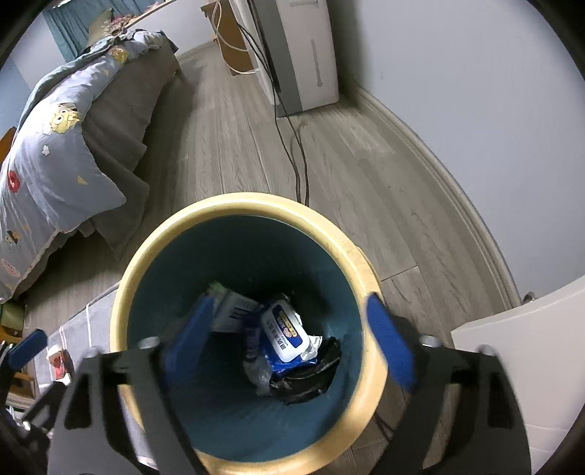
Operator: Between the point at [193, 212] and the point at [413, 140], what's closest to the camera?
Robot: The point at [193, 212].
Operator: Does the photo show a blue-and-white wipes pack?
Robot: Yes.
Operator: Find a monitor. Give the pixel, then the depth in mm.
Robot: I can't see the monitor here.
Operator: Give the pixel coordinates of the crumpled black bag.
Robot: [311, 372]
